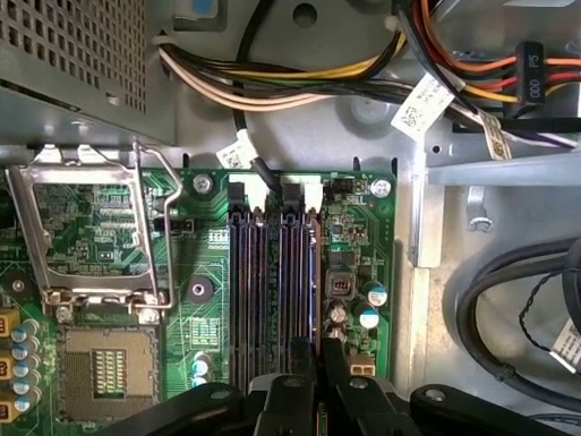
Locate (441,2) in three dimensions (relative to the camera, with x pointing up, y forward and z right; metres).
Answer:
(0.065, 0.136, 0.045)

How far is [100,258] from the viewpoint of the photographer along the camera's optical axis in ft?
0.597

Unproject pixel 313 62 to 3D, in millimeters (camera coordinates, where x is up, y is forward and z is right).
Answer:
(65, 188, 9)

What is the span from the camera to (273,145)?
19.0 centimetres

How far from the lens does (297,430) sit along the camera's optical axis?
0.090m

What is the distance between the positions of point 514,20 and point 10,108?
14.2 cm

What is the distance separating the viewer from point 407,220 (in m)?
0.194

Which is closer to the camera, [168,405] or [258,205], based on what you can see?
[168,405]

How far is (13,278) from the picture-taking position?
182 mm

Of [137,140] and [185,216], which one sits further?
[185,216]

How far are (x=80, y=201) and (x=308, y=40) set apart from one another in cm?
11.5

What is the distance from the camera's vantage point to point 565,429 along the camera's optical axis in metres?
0.205

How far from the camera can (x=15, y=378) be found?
0.184 m

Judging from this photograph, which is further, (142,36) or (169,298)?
(169,298)

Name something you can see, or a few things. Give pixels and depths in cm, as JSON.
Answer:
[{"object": "CPU socket", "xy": [104, 373], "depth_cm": 18.6}]

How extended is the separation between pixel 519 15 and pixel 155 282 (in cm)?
15.3

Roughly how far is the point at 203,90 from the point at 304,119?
0.144 ft

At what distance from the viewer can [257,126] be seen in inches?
7.42
